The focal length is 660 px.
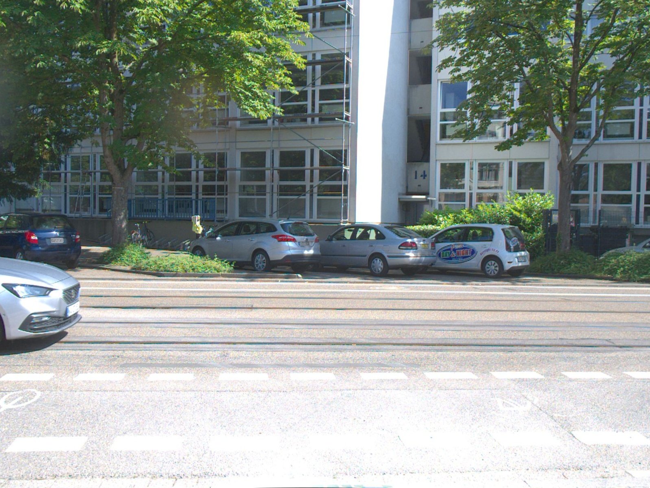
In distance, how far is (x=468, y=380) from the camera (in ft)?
21.6

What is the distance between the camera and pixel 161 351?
754 centimetres

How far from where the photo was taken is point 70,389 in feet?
19.5

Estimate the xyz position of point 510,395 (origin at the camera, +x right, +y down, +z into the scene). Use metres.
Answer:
(1.68, 1.31, 6.03)

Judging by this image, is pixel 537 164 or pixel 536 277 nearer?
pixel 536 277

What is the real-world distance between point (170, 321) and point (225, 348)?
6.58 feet

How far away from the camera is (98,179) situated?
3100 cm

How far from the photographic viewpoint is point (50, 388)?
5974 millimetres

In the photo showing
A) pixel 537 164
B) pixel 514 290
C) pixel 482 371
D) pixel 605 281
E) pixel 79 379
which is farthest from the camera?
pixel 537 164

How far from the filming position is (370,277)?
58.6ft

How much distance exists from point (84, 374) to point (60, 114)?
1866cm

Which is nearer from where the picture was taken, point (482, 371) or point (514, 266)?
point (482, 371)

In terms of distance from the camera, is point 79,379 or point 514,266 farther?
point 514,266

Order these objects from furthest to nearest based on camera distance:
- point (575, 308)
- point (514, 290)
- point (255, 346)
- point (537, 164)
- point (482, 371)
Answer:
point (537, 164), point (514, 290), point (575, 308), point (255, 346), point (482, 371)

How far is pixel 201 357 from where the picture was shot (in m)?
7.34

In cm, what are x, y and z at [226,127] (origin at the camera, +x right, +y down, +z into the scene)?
(-425, -477, 2816)

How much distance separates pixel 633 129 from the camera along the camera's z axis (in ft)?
100

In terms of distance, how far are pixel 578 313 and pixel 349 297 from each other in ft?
13.5

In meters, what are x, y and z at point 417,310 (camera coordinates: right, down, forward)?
(1.54, 1.07, 11.02)

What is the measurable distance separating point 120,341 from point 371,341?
313 centimetres

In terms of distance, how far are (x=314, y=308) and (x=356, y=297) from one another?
1748 millimetres

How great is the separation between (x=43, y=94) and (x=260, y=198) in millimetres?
10178

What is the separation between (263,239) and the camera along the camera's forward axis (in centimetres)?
1802
